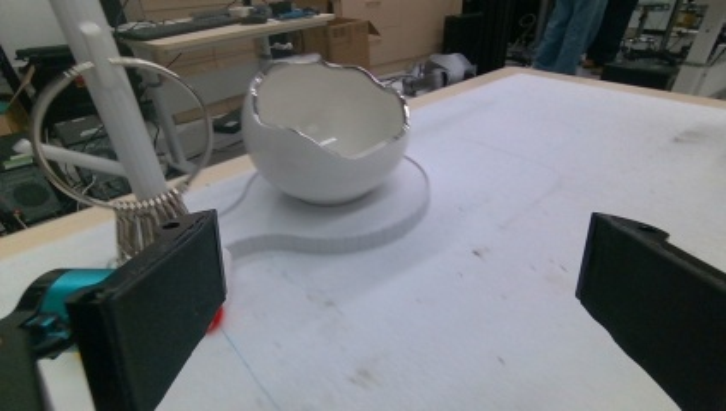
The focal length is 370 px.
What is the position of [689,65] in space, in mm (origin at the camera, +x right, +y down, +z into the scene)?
(1490, -639, 1688)

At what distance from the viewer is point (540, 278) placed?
252mm

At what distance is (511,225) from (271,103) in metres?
0.220

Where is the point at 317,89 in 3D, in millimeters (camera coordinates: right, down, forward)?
(-41, -104, 333)

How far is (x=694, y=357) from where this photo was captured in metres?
0.062

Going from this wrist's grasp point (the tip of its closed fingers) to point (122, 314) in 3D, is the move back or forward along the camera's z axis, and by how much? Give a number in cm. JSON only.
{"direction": "back", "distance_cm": 5.6}

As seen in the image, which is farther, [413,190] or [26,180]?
[26,180]

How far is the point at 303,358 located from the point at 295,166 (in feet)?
0.418

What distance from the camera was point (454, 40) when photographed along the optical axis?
3.065 m

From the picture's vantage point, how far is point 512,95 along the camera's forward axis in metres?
0.584

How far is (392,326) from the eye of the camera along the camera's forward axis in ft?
0.736

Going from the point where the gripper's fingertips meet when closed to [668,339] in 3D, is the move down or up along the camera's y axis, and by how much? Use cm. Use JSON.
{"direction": "down", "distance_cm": 1.7}

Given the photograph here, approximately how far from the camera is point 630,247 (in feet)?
0.254

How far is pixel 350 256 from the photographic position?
0.915ft

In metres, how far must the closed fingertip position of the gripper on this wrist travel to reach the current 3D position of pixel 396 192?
0.214

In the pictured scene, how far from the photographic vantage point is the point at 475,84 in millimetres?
703

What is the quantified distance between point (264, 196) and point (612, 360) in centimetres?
27.2

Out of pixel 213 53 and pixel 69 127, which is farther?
pixel 213 53

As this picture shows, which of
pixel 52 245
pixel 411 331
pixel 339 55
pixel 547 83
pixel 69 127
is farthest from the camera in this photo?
pixel 339 55

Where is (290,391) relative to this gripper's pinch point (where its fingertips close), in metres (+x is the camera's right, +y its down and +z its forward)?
(-0.048, 0.089, 0.079)

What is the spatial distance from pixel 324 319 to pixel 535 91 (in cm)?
53.3

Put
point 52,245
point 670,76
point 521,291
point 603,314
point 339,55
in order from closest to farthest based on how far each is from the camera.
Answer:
point 603,314 → point 521,291 → point 52,245 → point 670,76 → point 339,55

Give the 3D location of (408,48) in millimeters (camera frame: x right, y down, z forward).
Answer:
(389, -1352, 3197)

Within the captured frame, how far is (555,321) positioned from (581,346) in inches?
0.76

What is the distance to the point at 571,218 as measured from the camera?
0.308 meters

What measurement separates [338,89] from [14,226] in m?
1.327

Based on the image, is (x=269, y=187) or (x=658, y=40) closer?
(x=269, y=187)
